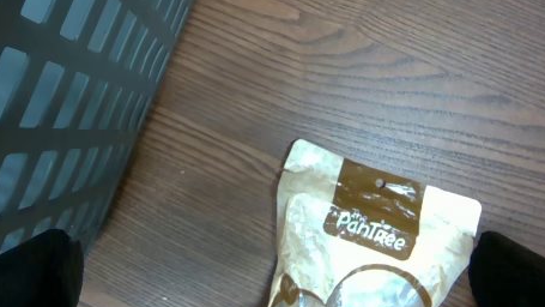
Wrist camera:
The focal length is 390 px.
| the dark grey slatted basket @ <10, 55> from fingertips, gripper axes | Left 0.079m, up 0.036m, forward 0.047m |
